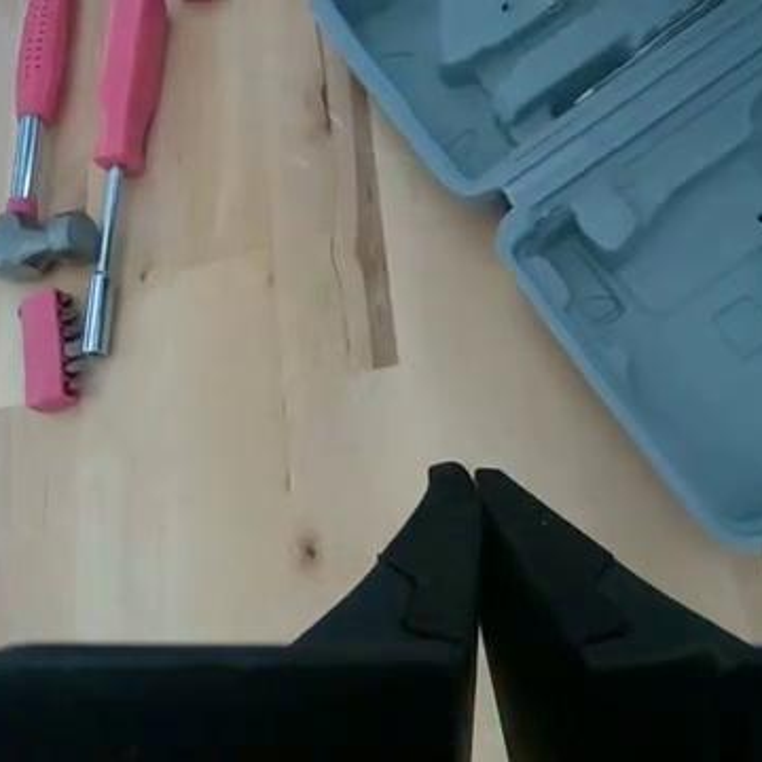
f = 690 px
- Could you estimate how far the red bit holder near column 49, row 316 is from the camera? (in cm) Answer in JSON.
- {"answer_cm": 27.5}
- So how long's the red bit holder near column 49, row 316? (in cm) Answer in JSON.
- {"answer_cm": 5.1}
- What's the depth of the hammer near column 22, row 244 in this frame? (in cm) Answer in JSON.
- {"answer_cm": 27.9}
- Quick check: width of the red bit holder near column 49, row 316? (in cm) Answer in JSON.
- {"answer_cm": 2.2}
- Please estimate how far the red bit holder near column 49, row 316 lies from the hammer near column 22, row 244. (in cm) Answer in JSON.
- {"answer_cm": 3.3}
